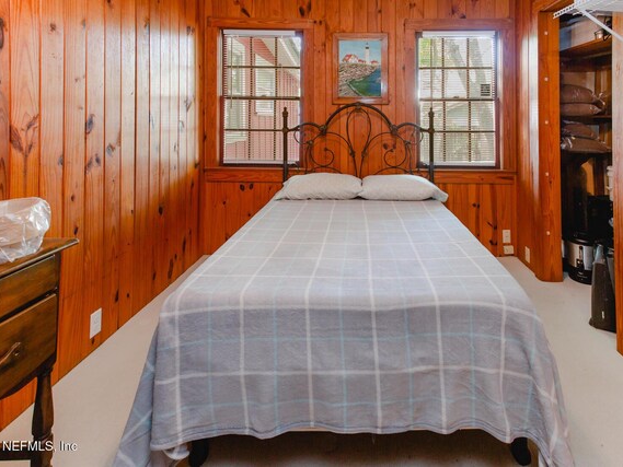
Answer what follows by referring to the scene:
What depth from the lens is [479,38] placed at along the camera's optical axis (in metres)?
3.59

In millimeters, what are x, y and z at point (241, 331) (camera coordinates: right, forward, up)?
(-188, 1120, -264)

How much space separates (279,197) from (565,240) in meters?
2.22

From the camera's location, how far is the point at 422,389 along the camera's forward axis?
3.63 feet

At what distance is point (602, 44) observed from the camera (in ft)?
9.56

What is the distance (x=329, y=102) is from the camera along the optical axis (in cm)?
359

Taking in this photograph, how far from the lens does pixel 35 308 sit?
40.2 inches

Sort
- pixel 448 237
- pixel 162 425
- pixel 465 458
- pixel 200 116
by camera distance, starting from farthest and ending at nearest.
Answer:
pixel 200 116
pixel 448 237
pixel 465 458
pixel 162 425

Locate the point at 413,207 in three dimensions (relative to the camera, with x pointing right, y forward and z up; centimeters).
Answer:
(64, 263, 17)

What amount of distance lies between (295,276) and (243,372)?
33 cm

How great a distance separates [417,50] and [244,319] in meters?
3.22

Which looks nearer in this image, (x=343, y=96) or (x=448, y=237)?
(x=448, y=237)

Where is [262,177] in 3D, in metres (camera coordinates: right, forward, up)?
(-0.43, 3.62, 0.48)

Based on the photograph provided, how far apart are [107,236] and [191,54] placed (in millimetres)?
1861

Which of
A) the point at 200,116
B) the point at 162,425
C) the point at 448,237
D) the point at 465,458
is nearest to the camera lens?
the point at 162,425

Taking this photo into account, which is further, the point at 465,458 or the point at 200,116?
the point at 200,116

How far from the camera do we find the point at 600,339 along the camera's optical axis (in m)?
2.13

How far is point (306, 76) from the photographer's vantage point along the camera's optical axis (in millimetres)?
3578

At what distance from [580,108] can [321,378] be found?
3.08 metres

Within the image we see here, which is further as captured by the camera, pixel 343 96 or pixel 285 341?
pixel 343 96

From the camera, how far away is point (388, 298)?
3.74 feet

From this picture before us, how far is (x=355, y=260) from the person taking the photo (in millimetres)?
1473

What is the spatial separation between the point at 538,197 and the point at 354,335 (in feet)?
8.48
